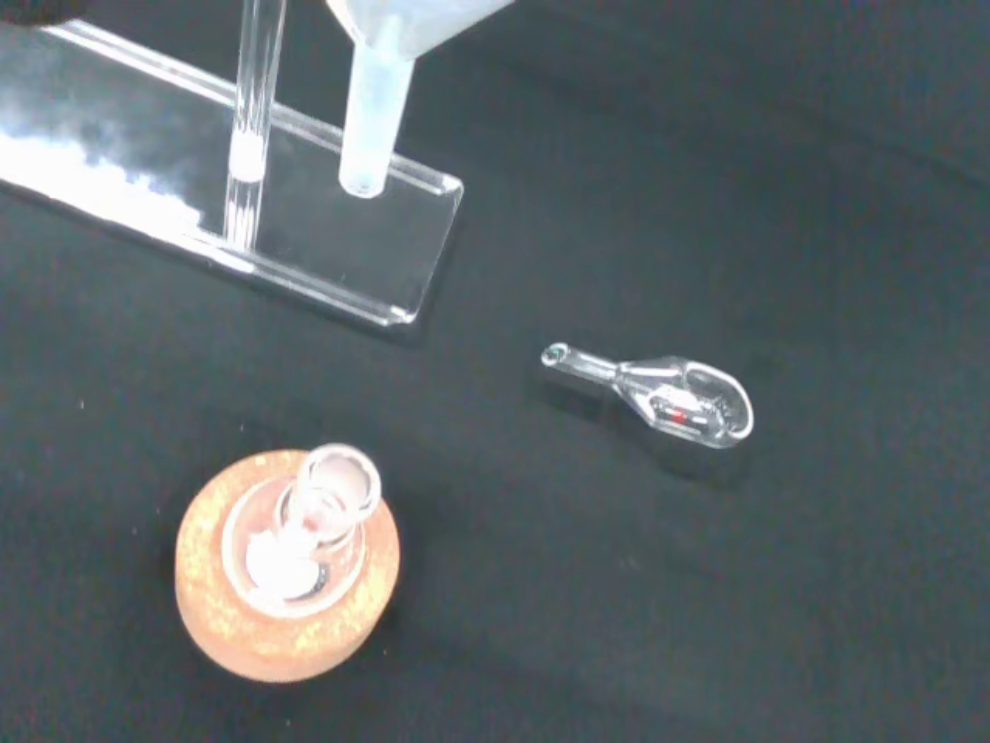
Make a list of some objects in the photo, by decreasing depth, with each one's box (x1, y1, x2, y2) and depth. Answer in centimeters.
- clear glass flask: [541, 342, 753, 449]; 45.7 cm
- clear acrylic stand: [0, 0, 463, 327]; 44.6 cm
- clear glass flask: [221, 444, 382, 618]; 33.0 cm

